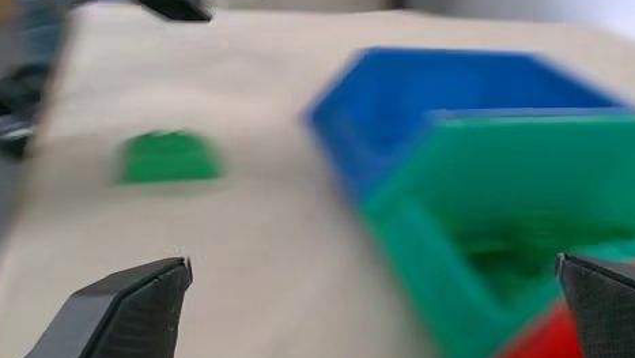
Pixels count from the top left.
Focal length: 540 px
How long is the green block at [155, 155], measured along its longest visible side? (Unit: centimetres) Roughly 5.4 cm
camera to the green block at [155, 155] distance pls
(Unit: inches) Roughly 12.7 in
